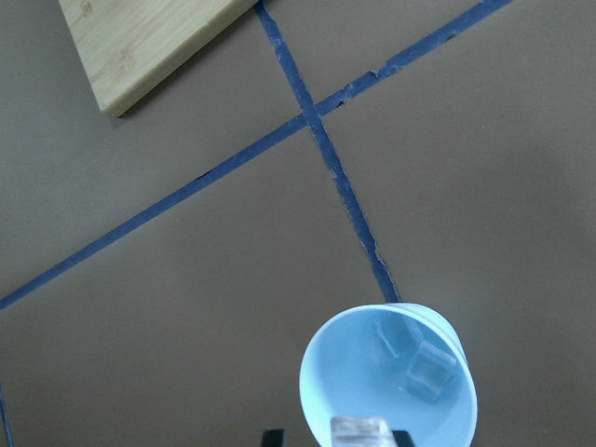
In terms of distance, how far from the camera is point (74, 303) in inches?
15.05

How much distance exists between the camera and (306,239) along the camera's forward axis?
293 mm

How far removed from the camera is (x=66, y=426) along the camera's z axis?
0.38 meters

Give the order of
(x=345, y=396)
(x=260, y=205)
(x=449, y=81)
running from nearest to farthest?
1. (x=345, y=396)
2. (x=449, y=81)
3. (x=260, y=205)

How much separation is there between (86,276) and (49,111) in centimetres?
16.0

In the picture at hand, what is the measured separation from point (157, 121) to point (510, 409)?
31.7 centimetres

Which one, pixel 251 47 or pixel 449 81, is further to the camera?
pixel 251 47

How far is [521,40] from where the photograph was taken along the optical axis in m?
0.24

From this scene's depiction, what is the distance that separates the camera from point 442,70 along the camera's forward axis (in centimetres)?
26.0

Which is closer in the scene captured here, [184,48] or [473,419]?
[473,419]

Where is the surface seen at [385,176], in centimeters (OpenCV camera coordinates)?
(5.4, -2.9, 27.3)

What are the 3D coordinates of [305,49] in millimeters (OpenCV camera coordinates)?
(5, -119, 297)

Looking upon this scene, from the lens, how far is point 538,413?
235 mm

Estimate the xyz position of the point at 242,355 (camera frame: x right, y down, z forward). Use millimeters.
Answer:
(-41, 96, 311)

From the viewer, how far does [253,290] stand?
309 millimetres

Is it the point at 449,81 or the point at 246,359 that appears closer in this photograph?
the point at 449,81

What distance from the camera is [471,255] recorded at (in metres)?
0.25

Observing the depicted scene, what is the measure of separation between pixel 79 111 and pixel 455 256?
34.0 cm

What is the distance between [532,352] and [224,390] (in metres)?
0.21

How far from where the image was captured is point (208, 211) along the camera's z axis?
1.072 ft

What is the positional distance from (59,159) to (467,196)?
1.155 feet

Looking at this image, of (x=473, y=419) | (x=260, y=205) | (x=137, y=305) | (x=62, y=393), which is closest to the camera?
(x=473, y=419)

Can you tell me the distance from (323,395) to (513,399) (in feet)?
0.37
